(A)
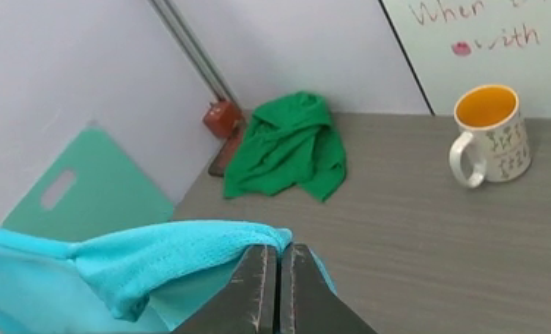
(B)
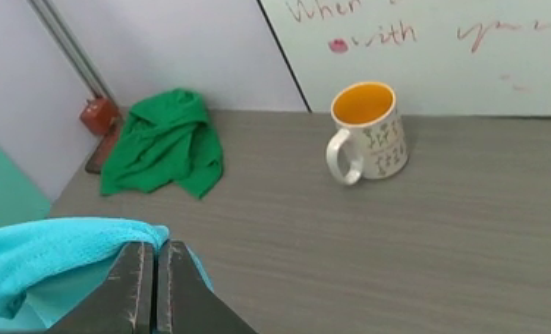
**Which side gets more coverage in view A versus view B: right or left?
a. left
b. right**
a

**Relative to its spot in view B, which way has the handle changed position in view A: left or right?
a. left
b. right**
b

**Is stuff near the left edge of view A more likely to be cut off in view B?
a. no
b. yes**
b

